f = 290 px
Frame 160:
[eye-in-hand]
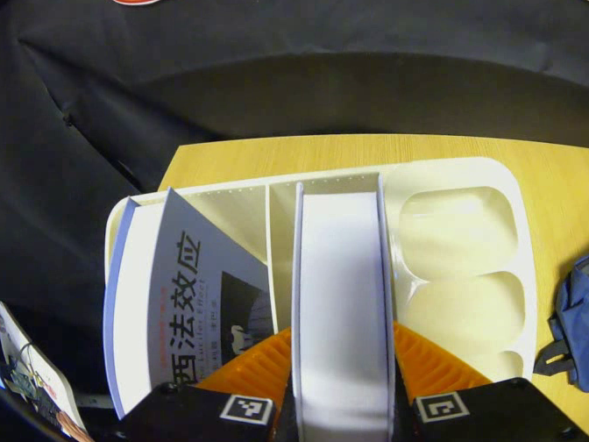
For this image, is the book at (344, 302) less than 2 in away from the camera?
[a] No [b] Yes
a
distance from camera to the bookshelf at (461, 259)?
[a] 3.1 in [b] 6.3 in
b
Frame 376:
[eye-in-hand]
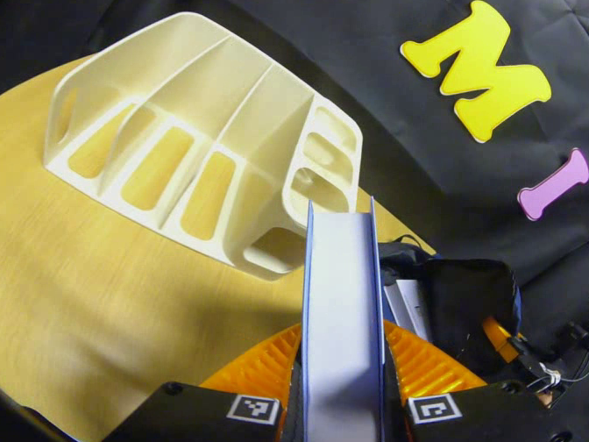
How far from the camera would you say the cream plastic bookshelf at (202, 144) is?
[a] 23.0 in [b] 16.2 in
b
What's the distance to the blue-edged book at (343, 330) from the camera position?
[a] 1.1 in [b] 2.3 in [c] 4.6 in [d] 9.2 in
c
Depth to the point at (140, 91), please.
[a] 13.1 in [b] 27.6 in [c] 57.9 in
a
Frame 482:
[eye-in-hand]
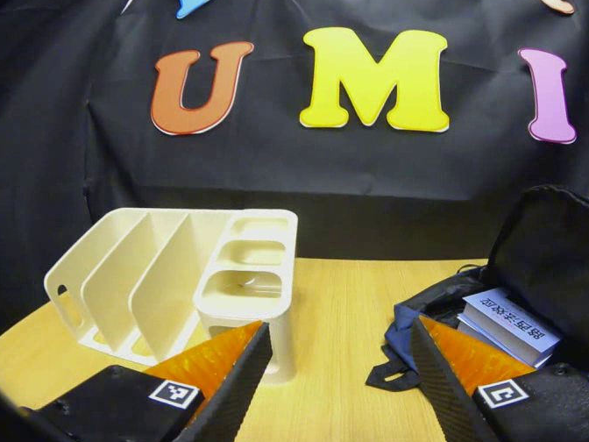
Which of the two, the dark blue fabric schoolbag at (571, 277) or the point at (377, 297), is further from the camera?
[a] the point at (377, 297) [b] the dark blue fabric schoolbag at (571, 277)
a
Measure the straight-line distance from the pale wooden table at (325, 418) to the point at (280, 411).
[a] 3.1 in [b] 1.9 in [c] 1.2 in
b
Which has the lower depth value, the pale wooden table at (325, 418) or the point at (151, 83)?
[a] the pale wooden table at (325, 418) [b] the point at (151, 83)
a
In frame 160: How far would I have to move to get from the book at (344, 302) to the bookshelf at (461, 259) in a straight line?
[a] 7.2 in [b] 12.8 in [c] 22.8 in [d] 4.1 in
d
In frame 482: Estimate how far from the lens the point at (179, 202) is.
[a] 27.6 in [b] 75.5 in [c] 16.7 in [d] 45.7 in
a
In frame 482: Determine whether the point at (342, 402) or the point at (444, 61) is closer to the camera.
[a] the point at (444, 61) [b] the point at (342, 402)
b
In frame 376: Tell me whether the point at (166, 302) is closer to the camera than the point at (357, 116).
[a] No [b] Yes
b
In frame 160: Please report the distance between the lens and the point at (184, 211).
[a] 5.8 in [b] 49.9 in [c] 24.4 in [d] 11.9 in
a
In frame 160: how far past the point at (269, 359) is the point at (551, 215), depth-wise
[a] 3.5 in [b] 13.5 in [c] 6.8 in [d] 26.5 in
c
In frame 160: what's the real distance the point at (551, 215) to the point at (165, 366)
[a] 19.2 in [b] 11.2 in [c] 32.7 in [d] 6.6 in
a
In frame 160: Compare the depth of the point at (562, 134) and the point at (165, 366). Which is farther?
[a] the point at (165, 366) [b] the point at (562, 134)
b
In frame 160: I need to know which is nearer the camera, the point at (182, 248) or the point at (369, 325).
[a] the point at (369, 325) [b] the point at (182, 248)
a
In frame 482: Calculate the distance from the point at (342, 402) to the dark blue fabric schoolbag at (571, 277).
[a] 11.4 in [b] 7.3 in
a
